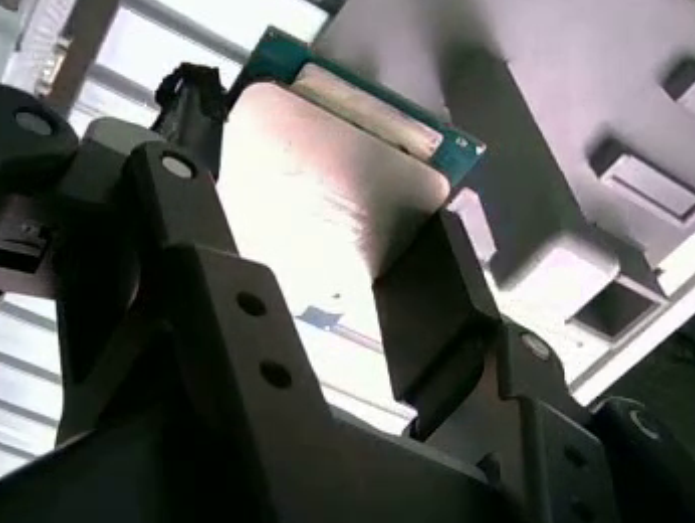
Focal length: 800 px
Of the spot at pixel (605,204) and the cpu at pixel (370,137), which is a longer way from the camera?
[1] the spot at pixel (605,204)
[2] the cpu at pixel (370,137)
[1] the spot at pixel (605,204)
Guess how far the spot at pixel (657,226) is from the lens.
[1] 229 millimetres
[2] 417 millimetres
[2] 417 millimetres
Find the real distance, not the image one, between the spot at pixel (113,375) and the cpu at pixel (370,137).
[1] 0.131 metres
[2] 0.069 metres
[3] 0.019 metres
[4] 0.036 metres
[2] 0.069 metres
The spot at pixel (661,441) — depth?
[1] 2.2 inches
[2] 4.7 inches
[2] 4.7 inches
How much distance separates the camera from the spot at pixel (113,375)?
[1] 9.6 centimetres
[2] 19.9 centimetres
[1] 9.6 centimetres
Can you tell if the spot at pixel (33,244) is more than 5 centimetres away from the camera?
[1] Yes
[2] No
[1] Yes
